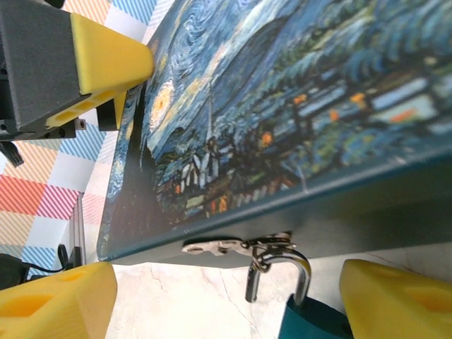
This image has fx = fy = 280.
### In top-left-origin pixel coordinates, would checking whether the y of the padlock @ (311, 323) is below the y of the hasp @ (226, 247) numerically return true?
No.

### Should I advise someone starting from the hasp @ (226, 247) to search to the right in the image for the padlock @ (311, 323)?
Yes.

### Put a dot at the midpoint of the hasp @ (226, 247) and the padlock @ (311, 323): is the padlock @ (311, 323) to the dot's left or right?
Right.

